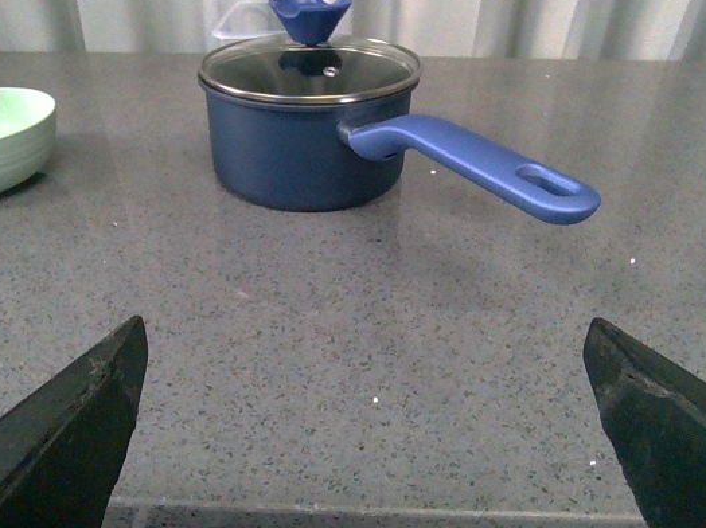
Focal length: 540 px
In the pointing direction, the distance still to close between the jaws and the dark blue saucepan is 0.26 m.
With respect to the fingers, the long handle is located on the right.
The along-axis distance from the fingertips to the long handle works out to 0.15 m.
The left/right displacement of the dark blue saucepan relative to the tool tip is 0.01 m to the left.
